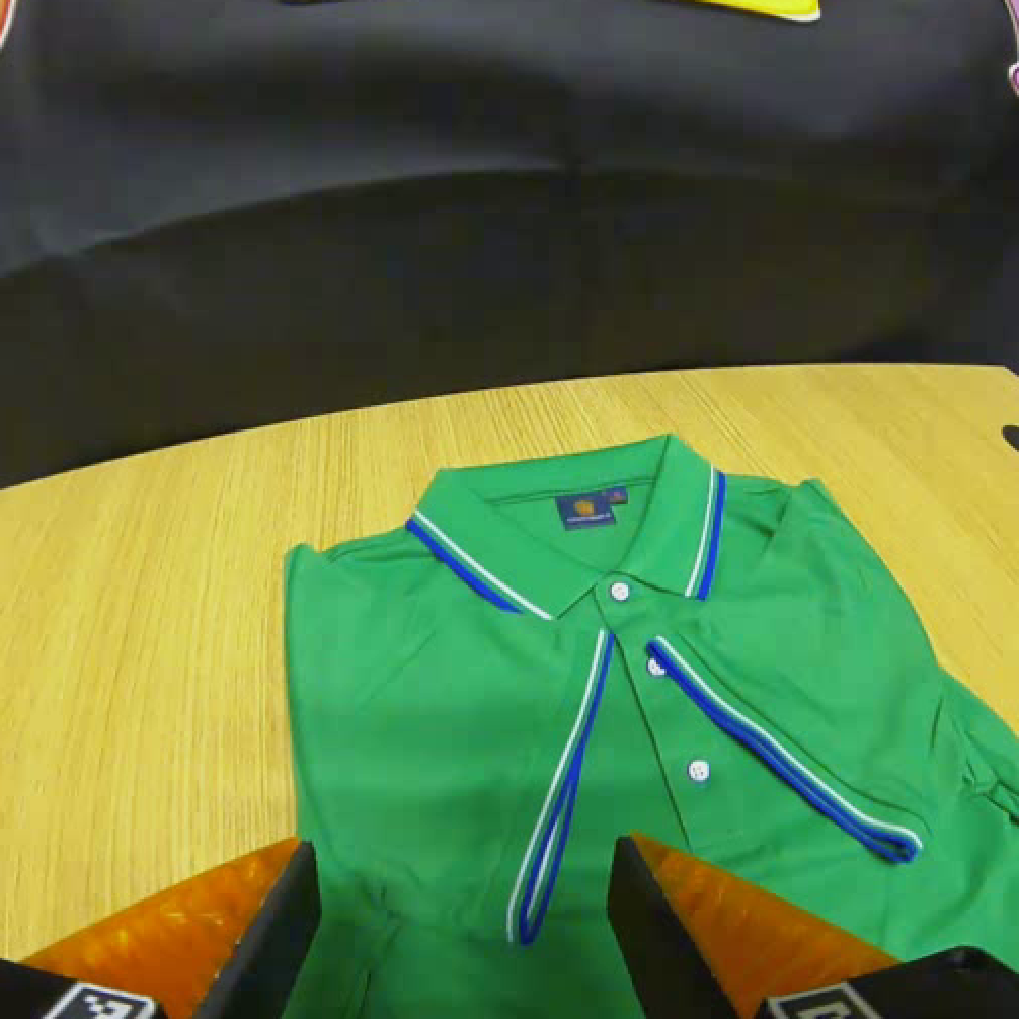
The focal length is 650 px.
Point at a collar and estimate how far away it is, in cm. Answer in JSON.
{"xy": [525, 578], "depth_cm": 30.0}
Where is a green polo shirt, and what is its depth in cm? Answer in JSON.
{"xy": [606, 659], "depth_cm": 26.4}
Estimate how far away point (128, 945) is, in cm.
8.8
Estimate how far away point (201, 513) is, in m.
0.37
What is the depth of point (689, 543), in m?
0.30
